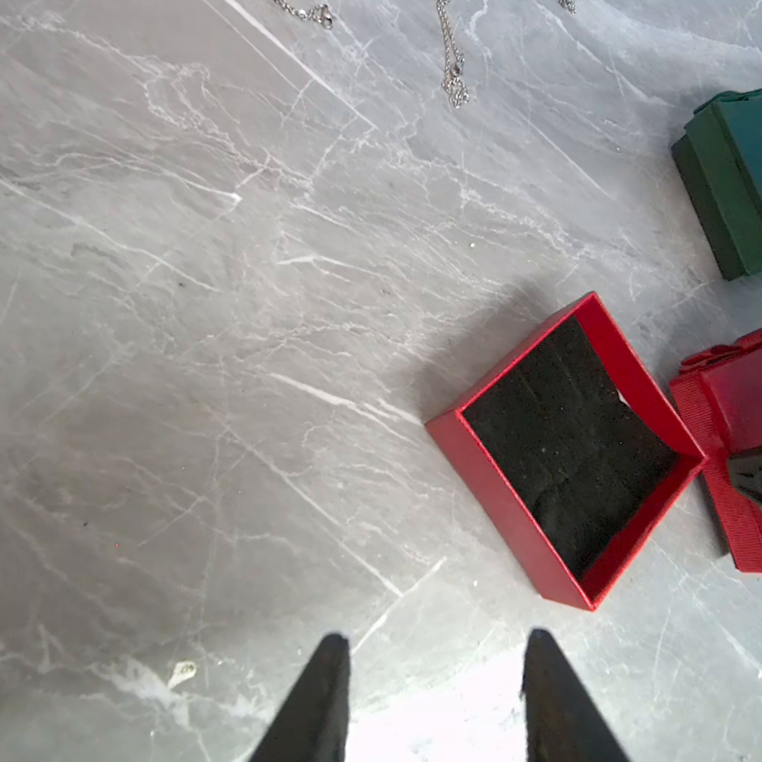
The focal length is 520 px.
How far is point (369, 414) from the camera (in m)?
0.20
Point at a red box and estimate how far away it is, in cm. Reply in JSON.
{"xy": [562, 587], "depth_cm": 19.2}
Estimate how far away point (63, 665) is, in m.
0.15
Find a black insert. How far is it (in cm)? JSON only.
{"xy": [583, 460], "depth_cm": 22.1}
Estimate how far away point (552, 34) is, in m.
0.29
